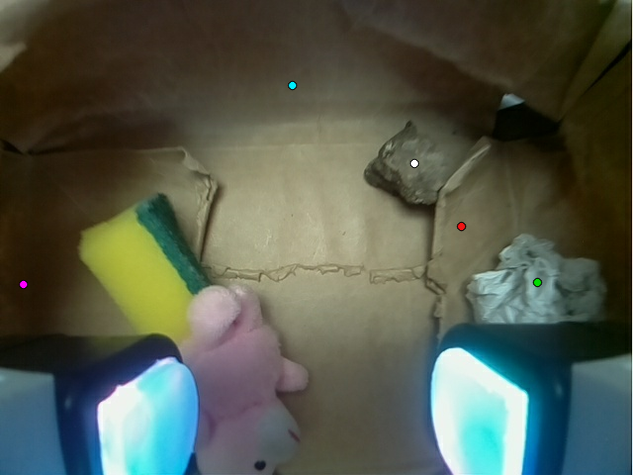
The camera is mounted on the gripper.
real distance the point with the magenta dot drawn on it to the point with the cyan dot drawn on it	0.16 metres
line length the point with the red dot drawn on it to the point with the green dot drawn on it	0.04 metres
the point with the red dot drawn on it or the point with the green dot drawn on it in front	the point with the green dot drawn on it
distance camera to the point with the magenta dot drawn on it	0.14 metres
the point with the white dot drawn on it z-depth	0.13 metres
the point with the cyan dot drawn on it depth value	0.15 metres
